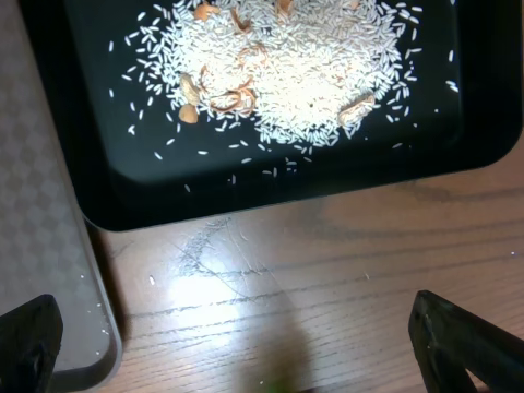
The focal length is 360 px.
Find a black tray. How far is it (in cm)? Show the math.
Location: (455, 142)
Edge pixels: (52, 115), (523, 115)
Apparent span = 523 - 52 = 471 px
Actual span ≈ 28.8 cm
Depth = focal length × actual span / apparent span = 360 × 28.8 / 471 = 22.0 cm
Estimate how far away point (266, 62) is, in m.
0.235
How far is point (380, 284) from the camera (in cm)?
27.3
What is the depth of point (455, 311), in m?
0.076
